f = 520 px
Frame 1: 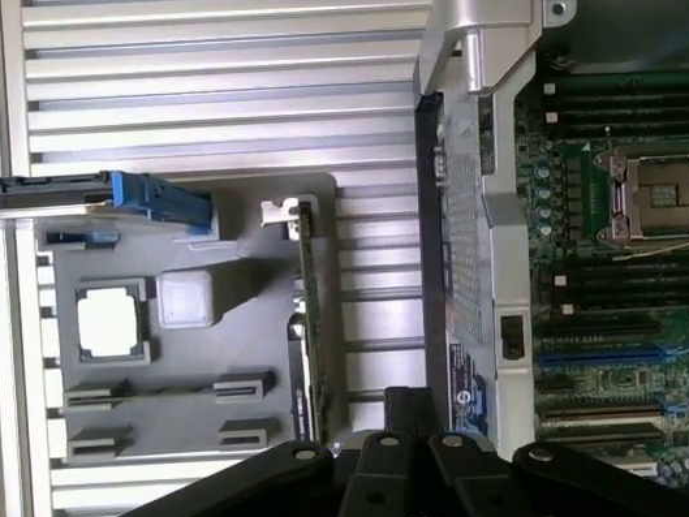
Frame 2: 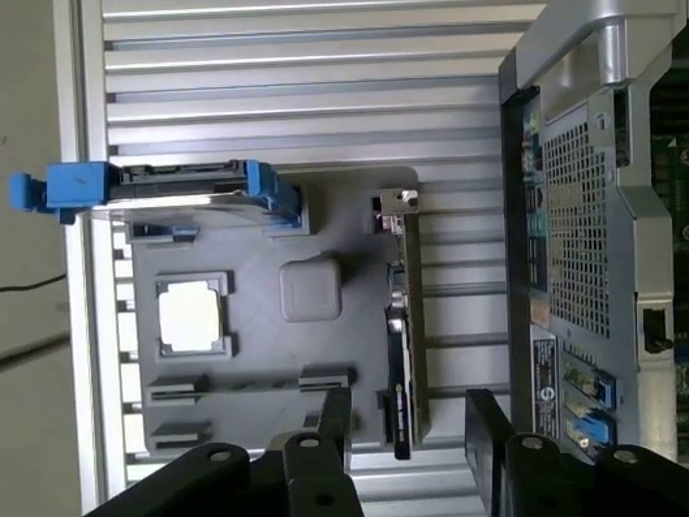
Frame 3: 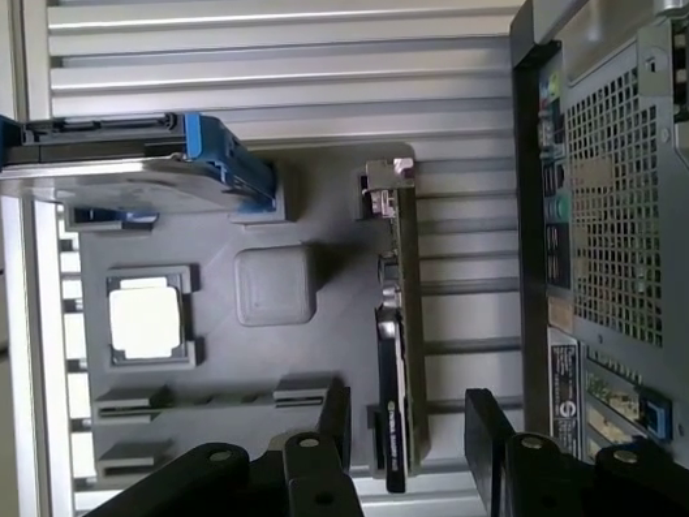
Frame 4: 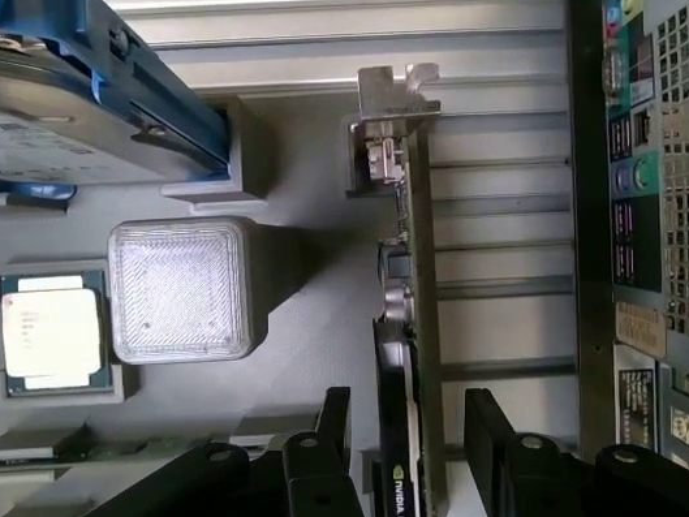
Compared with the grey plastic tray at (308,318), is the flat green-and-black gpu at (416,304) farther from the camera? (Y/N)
N

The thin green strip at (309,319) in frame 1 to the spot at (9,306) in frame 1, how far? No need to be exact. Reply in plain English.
The vector from the thin green strip at (309,319) in frame 1 to the spot at (9,306) in frame 1 has a length of 25 centimeters.

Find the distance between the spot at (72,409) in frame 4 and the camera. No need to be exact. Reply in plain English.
The distance from the camera to the spot at (72,409) in frame 4 is 25 centimeters.

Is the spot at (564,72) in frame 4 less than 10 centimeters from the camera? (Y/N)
N

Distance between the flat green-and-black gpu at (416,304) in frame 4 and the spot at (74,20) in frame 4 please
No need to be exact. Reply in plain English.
The spot at (74,20) in frame 4 lies at a distance from the flat green-and-black gpu at (416,304) in frame 4 of about 12 centimeters.

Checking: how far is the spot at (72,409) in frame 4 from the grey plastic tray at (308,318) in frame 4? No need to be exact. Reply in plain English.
The segment joining the spot at (72,409) in frame 4 and the grey plastic tray at (308,318) in frame 4 has a length of 12 centimeters.

